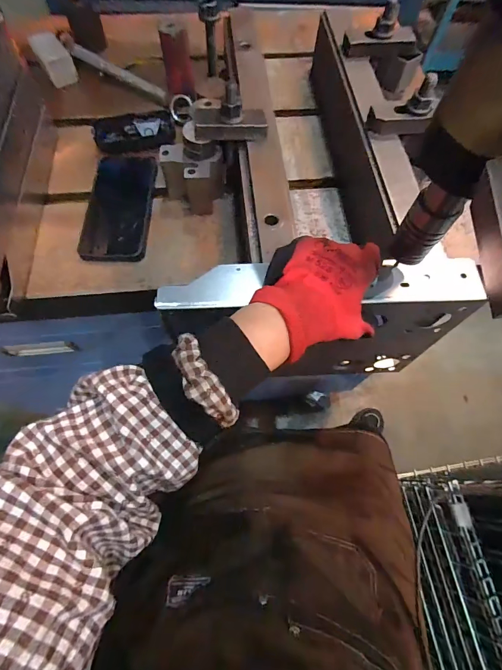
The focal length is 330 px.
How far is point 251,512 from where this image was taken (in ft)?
1.51

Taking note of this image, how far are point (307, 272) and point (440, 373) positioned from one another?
1.15 metres

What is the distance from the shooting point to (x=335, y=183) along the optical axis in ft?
1.53

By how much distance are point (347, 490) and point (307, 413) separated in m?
0.62

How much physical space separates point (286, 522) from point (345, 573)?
0.09 m

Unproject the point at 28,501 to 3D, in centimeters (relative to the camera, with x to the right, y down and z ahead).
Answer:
(-11.9, 8.9, 17.9)

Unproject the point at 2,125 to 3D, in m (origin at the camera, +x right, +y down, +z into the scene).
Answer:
(-0.273, -0.229, 0.367)

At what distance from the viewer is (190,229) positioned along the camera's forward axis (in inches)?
16.88

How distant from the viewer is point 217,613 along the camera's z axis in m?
0.30

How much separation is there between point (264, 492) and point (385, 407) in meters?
0.78

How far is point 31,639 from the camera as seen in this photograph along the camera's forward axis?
15.0 cm

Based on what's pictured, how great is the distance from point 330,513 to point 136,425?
378 millimetres

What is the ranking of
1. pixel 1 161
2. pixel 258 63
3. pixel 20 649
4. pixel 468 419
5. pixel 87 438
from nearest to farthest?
pixel 20 649 < pixel 87 438 < pixel 1 161 < pixel 258 63 < pixel 468 419

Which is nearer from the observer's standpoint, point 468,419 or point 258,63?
point 258,63

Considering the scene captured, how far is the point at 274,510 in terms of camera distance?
0.47 metres

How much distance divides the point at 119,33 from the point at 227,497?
916 millimetres

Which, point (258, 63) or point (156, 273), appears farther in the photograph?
point (258, 63)

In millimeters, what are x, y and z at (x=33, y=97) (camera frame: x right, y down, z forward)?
(-278, -302, 426)

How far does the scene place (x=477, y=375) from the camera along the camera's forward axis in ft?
3.76

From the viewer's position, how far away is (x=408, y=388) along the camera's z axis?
120.1cm

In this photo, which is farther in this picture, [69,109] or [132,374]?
[69,109]

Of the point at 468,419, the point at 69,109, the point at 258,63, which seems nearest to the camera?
the point at 258,63

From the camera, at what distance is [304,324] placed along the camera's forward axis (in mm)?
245
